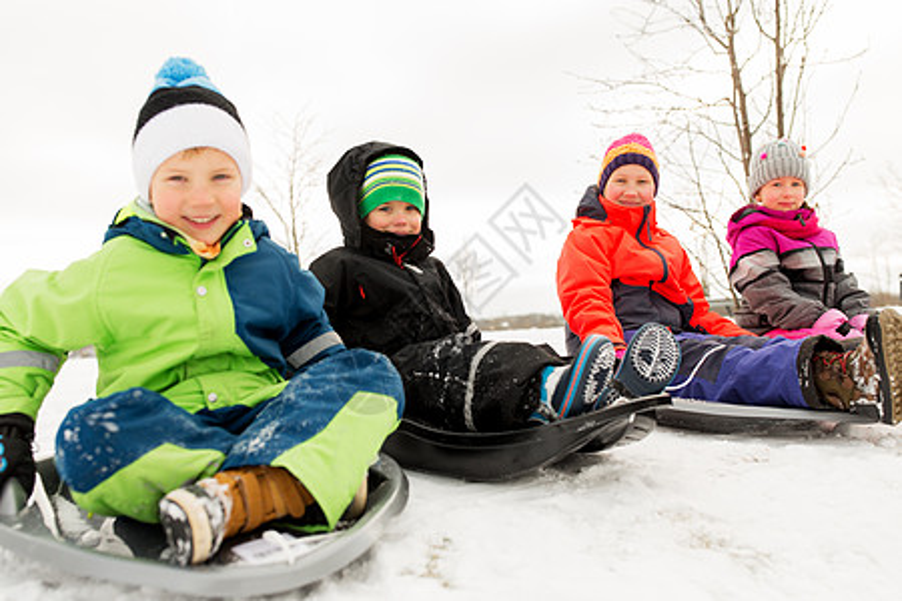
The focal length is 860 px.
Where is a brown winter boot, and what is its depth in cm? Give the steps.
Location: (259, 495)
Endpoints: (201, 485), (309, 493)
Apparent size = sqrt((309 - 201)**2 + (493 - 485)**2) = 108 px
Physical size ~ 16.6 cm
Distance from the camera = focal length * physical size / apparent size = 860 * 16.6 / 108 = 132.2 cm
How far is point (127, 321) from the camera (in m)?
1.537
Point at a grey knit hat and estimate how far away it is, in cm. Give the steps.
Location: (778, 165)
Endpoints: (748, 175), (804, 157)
Apparent size = sqrt((804 - 748)**2 + (175 - 157)**2) = 59 px
Physical size ~ 19.8 cm
Distance from the camera = focal length * physical size / apparent size = 860 * 19.8 / 59 = 288.6 cm
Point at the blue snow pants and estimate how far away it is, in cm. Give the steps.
Location: (229, 437)
Endpoints: (57, 465), (401, 409)
Apparent size = sqrt((401 - 57)**2 + (465 - 409)**2) = 349 px
Physical size ~ 55.1 cm
Distance from the camera = focal length * physical size / apparent size = 860 * 55.1 / 349 = 135.8 cm
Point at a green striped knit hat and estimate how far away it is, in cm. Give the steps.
Location: (391, 183)
Endpoints: (361, 193), (421, 175)
Apparent size = sqrt((421 - 361)**2 + (193 - 175)**2) = 63 px
Physical size ~ 16.0 cm
Distance from the camera = focal length * physical size / apparent size = 860 * 16.0 / 63 = 218.4 cm
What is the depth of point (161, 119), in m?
1.679
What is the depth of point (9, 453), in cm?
139.3
